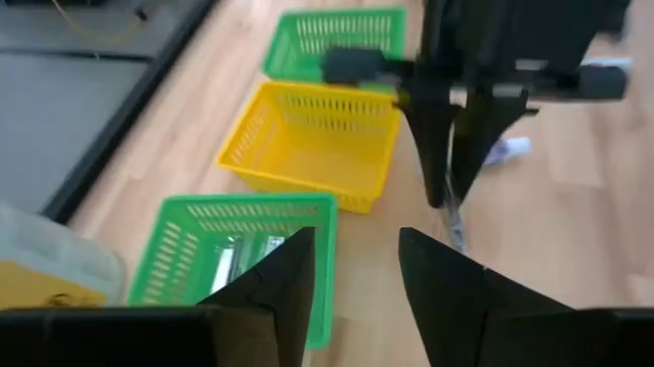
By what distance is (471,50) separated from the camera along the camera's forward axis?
6.76 inches

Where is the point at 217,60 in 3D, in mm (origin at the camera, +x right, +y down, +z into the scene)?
(-156, -174, 472)

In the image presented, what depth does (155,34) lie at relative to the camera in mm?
2111

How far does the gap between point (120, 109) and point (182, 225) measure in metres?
0.23

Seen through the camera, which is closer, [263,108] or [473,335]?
[473,335]

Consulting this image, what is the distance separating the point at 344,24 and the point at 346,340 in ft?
1.17

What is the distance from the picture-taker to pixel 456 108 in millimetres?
199

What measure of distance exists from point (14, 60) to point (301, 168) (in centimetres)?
276.9

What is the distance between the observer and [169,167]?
379 millimetres

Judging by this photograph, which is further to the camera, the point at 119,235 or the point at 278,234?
the point at 119,235

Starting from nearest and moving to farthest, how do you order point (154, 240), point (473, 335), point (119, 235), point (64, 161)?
point (473, 335), point (154, 240), point (119, 235), point (64, 161)

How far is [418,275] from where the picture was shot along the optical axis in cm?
8.8

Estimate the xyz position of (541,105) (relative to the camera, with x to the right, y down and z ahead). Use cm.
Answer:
(23.0, -8.3, 35.2)

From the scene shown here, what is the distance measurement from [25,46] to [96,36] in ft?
1.63

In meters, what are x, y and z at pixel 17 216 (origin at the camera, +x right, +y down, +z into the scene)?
(-0.212, 0.023, 0.226)

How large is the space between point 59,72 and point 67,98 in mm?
291

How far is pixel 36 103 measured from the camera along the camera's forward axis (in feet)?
6.15

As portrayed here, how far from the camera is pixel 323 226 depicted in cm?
29.5

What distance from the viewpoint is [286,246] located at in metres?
0.09

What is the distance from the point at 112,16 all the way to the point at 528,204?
9.355 feet

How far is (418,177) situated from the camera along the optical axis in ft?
1.08

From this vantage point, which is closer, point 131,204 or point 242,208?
point 242,208

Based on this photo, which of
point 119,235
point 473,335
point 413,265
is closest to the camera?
point 473,335
